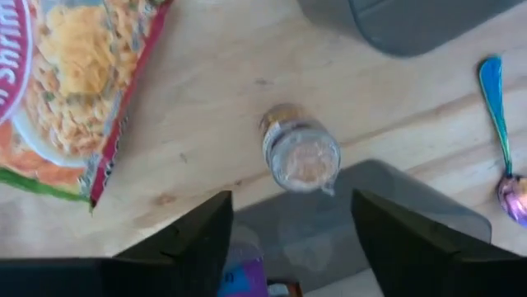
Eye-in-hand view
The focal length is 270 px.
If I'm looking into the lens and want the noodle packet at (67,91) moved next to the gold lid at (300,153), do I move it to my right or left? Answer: Left
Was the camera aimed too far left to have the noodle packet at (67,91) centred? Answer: No
